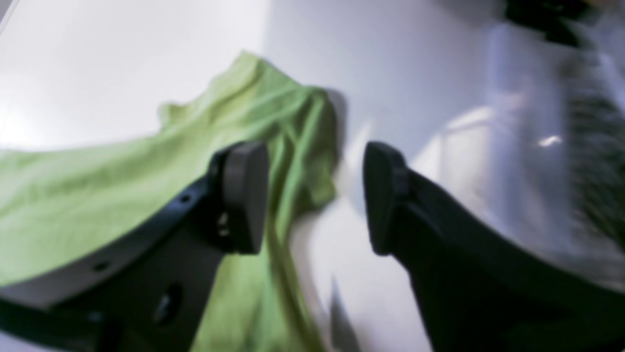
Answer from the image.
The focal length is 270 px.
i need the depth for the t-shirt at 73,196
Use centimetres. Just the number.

30.6

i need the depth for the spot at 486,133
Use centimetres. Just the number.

21.5

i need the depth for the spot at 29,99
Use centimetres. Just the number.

37.4

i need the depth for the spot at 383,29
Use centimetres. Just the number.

26.1

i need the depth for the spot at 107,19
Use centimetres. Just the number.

37.3

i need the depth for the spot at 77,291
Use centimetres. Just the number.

4.6

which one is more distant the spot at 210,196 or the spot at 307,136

spot at 307,136

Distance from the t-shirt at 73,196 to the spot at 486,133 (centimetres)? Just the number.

42.9

